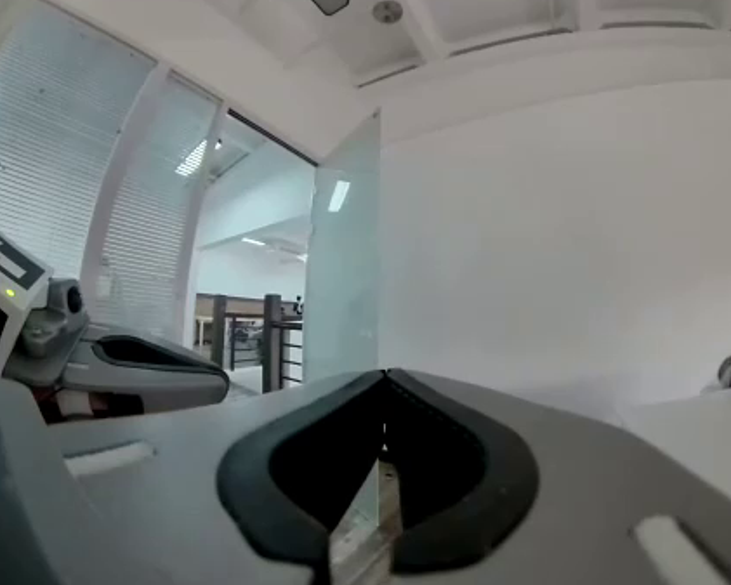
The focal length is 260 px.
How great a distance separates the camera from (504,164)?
131.8cm

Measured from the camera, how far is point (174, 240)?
109.3 centimetres

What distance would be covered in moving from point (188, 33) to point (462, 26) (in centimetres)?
210.8

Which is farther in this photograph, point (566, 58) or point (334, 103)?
point (334, 103)

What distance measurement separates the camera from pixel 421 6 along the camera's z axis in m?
1.249

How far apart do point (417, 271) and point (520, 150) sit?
1.005 meters

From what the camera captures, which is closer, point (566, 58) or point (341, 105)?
point (566, 58)

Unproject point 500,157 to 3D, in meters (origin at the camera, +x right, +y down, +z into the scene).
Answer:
(0.832, -0.814, 1.332)

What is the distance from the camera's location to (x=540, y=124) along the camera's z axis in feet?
3.855

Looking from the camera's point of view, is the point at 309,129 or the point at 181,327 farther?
the point at 309,129

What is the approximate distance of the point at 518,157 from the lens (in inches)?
49.93

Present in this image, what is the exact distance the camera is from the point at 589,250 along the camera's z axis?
1059 mm

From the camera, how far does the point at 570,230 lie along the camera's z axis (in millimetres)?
1115

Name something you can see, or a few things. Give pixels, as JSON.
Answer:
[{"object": "glass door", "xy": [344, 275]}]

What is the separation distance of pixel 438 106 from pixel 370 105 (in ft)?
2.443

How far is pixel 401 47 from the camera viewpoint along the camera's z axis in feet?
5.829

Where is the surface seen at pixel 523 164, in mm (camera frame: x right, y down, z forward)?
(934, -736, 1252)

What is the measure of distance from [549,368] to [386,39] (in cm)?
286.7
